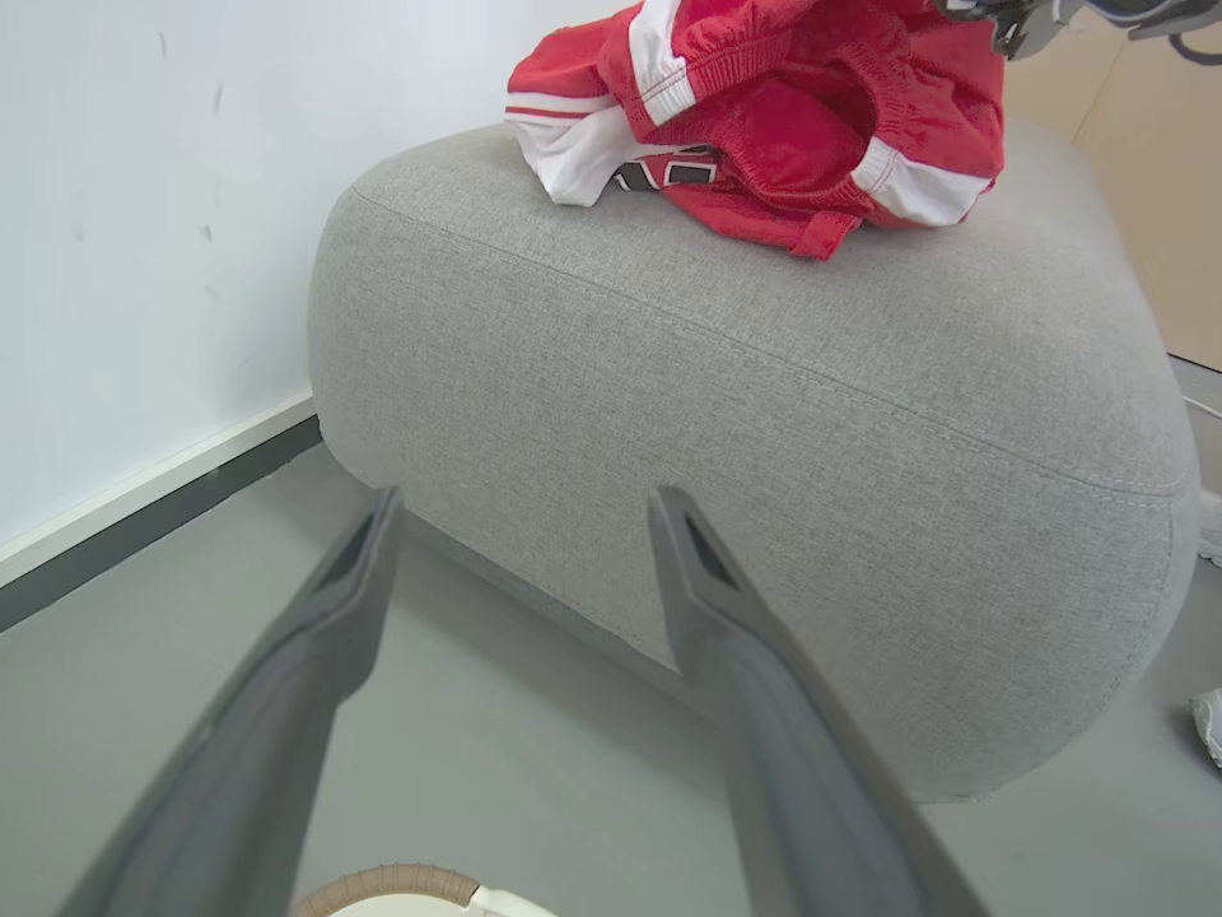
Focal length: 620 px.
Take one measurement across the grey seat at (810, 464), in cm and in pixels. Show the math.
Real span: about 51.5 cm
Edges: (340, 464), (1197, 464)
Span in the image = 1197 - 340 = 857 px
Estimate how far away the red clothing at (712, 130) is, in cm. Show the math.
Real span: about 27.4 cm
Edges: (512, 130), (1003, 130)
Span in the image = 1003 - 512 = 491 px
Distance = focal length * real span / span in the image = 620 * 27.4 / 491 = 34.6 cm
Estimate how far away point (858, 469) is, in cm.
28.9
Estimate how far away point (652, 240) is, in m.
0.345
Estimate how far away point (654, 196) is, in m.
0.370
